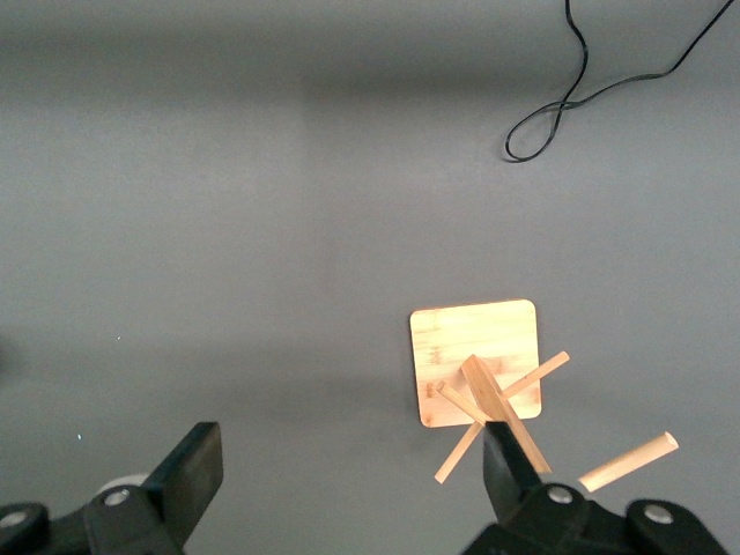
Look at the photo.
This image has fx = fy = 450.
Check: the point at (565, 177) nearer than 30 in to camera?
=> Yes
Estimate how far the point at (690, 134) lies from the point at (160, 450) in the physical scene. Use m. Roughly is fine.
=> 0.82
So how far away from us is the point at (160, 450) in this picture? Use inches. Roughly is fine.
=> 25
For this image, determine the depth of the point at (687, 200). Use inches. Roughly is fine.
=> 22
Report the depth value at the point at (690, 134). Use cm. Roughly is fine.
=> 55
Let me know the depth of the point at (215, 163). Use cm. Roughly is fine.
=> 58
